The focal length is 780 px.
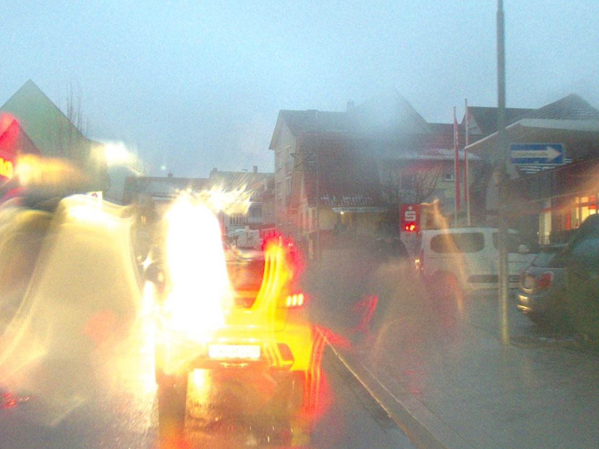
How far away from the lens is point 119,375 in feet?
29.5

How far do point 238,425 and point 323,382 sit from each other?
101 centimetres

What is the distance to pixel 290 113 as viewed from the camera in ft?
233

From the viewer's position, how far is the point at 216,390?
7463 millimetres

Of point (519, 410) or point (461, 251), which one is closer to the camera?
point (519, 410)

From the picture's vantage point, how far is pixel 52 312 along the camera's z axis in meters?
22.1

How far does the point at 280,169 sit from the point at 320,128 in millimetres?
6096

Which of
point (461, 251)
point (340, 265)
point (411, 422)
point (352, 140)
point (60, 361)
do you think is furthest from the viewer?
point (352, 140)

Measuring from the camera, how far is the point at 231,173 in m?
7.56

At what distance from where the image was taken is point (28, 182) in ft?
112

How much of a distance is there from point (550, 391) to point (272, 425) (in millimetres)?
2762

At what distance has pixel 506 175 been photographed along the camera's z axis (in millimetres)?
11700

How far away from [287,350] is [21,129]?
4597 cm

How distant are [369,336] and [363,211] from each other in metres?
41.5

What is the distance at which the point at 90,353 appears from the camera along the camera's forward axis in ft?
34.7

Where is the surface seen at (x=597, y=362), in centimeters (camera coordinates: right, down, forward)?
(356, 158, 964)

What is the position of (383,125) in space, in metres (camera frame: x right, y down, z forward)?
(6.91, -7.89, 66.11)

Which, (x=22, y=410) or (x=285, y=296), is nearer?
(x=22, y=410)

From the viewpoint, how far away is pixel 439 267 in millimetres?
20756

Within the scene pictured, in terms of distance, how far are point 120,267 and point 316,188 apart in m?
21.5

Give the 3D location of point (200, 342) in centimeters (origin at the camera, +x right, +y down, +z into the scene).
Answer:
(-97, 110, 755)

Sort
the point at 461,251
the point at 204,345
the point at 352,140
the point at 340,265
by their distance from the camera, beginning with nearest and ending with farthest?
the point at 204,345
the point at 461,251
the point at 340,265
the point at 352,140

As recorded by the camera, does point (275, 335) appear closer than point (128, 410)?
No
